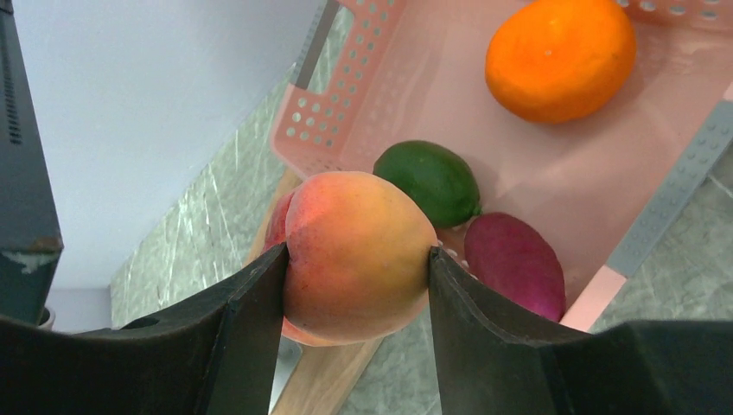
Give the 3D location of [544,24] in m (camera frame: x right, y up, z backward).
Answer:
(0.102, 0.107, -0.221)

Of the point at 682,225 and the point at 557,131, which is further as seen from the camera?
the point at 557,131

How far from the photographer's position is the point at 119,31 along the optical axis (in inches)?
15.20

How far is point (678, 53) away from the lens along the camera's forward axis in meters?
0.221

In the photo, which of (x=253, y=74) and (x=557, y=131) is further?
(x=253, y=74)

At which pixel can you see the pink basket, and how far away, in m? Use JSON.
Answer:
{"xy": [363, 95], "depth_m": 0.384}

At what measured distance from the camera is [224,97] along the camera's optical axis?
50.7 cm

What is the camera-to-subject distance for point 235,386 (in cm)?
8.6

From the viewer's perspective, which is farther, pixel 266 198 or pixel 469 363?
pixel 266 198

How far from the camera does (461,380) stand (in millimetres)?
88

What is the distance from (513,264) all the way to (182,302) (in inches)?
6.61

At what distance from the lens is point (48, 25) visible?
351 millimetres

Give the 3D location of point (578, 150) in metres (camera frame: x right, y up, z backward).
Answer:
(0.139, 0.037, -0.253)

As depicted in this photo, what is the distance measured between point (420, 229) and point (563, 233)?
16.0 cm

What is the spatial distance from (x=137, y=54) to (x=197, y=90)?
80mm

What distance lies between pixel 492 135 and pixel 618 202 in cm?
10.1

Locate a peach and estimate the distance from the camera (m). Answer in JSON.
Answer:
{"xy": [359, 216], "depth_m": 0.131}

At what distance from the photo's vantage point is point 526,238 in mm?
219

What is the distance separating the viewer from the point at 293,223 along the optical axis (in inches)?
5.27
